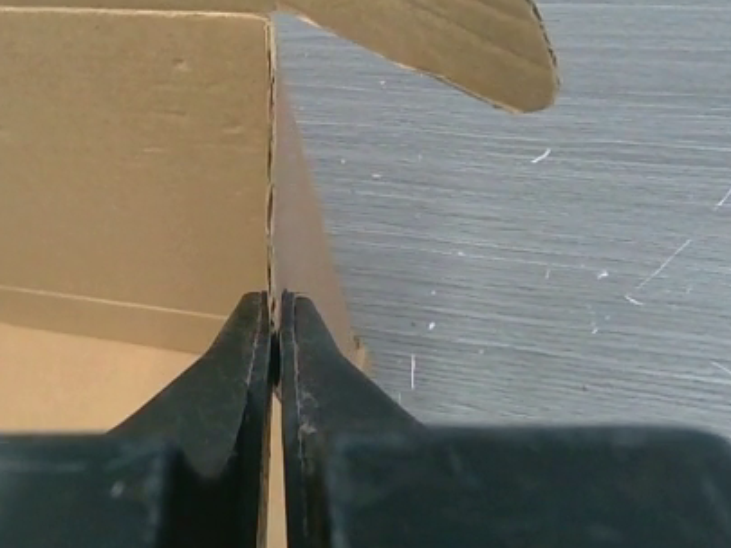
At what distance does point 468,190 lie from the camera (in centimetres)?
38.6

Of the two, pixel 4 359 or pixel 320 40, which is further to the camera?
pixel 320 40

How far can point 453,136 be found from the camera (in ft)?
1.311

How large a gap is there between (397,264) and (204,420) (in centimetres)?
29.4

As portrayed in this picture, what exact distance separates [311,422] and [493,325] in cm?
28.3

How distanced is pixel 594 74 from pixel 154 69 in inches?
12.75

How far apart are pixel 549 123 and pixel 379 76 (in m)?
0.101

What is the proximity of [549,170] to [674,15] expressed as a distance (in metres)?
0.126

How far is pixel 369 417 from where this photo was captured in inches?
3.34

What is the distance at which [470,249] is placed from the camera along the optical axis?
0.373 meters

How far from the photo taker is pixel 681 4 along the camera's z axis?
1.373 ft

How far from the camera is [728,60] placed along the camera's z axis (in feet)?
1.314

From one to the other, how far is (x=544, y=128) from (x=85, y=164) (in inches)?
10.91

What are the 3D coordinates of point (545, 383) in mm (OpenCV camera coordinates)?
(82, 50, 344)

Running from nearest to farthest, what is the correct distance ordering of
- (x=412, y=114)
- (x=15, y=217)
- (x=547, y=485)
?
(x=547, y=485)
(x=15, y=217)
(x=412, y=114)

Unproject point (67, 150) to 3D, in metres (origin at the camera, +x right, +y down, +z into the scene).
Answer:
(-0.079, -0.033, 0.178)

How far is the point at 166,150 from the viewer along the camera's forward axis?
0.561 ft

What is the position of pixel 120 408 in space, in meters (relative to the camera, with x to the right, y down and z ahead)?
(-0.122, 0.067, 0.346)

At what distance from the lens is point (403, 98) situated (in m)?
0.413

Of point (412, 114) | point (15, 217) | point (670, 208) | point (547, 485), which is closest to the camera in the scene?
point (547, 485)

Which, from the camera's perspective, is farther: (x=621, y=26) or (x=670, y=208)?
(x=621, y=26)

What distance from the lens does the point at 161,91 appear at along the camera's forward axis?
0.147 m

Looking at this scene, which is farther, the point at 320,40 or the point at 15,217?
the point at 320,40
